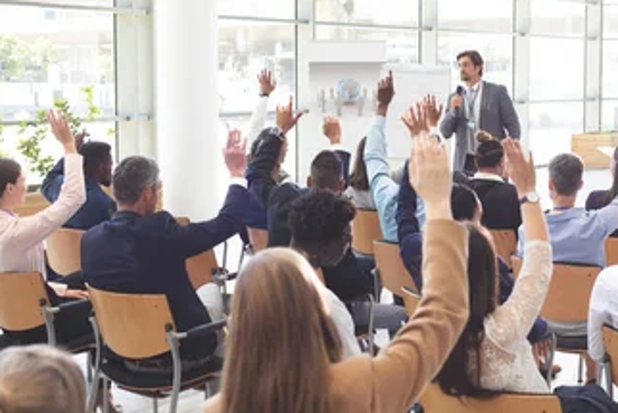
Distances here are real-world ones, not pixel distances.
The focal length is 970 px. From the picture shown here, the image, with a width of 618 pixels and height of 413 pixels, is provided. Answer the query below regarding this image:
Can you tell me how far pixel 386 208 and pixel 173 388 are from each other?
156 cm

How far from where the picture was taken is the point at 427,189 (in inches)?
88.5

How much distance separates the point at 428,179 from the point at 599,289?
5.34ft

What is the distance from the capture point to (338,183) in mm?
5018

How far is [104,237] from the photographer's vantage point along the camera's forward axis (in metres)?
4.19

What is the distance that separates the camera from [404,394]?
6.35 feet

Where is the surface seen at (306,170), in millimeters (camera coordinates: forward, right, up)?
(11909, -34, 448)

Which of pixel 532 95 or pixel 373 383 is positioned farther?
pixel 532 95

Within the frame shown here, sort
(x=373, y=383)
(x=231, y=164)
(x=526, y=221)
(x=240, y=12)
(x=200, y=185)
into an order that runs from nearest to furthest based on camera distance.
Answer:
(x=373, y=383) → (x=526, y=221) → (x=231, y=164) → (x=200, y=185) → (x=240, y=12)

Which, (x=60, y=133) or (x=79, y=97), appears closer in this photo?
(x=60, y=133)

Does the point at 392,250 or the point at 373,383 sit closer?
the point at 373,383

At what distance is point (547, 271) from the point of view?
288cm

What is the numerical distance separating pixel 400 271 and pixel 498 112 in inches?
118

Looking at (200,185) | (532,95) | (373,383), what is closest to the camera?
(373,383)

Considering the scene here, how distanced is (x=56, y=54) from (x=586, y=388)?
7868mm

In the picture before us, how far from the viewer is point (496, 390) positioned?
2744mm

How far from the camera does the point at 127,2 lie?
1019cm

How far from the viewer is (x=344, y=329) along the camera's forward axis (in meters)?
2.74

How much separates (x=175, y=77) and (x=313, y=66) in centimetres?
153

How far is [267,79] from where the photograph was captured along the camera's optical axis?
20.0 feet

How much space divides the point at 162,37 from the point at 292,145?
3.46 m

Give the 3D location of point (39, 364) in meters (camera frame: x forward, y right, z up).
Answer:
(1.62, -0.44, -0.26)

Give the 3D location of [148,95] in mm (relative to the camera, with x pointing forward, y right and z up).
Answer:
(10390, -1711, 1191)
